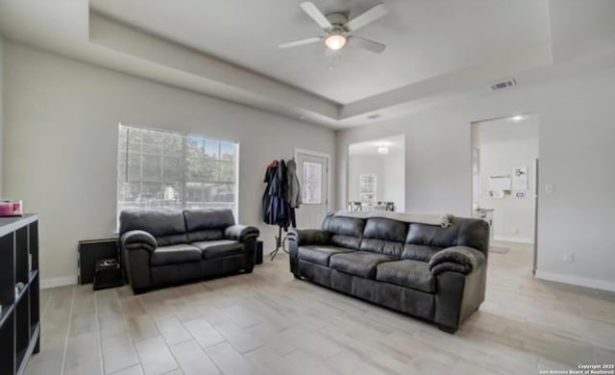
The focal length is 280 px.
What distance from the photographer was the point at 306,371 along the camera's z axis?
1828 millimetres

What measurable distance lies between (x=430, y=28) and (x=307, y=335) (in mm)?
3397

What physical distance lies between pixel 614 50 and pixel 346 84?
323 cm

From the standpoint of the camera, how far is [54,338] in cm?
217

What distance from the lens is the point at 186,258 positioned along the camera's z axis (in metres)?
3.50

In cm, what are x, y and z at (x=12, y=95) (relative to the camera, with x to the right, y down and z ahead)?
(-331, -103, 314)

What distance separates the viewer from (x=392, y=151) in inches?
378

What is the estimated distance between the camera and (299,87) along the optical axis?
499cm

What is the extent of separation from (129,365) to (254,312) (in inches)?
43.1

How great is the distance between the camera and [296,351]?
2066mm

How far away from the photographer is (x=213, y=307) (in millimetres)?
2859

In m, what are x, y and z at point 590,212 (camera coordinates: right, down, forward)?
(3.70, 0.33, 3.67)

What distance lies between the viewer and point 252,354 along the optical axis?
2.02 m

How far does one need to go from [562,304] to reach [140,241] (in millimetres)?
4717

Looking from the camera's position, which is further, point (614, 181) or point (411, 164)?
point (411, 164)

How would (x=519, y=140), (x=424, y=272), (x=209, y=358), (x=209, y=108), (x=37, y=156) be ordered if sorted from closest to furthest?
1. (x=209, y=358)
2. (x=424, y=272)
3. (x=37, y=156)
4. (x=209, y=108)
5. (x=519, y=140)

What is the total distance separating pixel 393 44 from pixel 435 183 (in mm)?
2714

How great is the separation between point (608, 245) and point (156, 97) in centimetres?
640

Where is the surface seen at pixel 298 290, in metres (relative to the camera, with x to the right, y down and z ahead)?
(-0.11, 1.25, 3.39)

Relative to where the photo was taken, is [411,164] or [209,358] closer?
[209,358]

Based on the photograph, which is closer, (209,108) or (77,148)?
(77,148)

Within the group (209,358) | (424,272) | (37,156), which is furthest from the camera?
(37,156)

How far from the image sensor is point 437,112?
5172 mm
